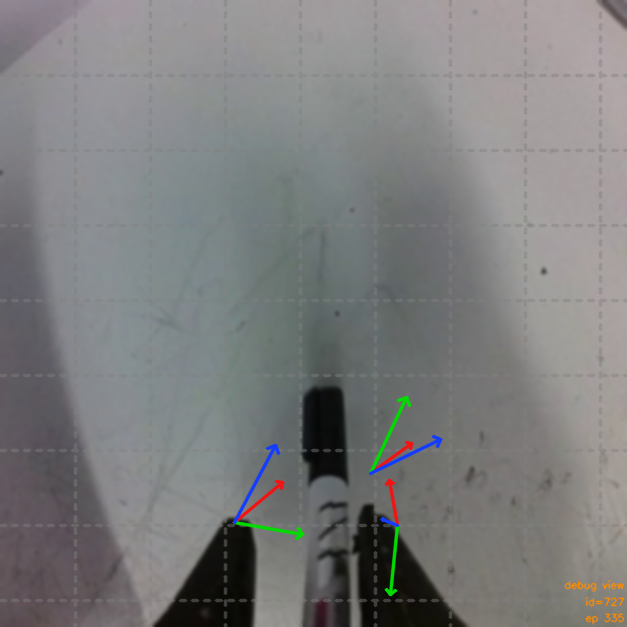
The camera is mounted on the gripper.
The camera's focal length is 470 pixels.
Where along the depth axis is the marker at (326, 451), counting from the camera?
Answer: About 0.143 m
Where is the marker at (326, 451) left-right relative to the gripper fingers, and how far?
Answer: 0.005 m to the right
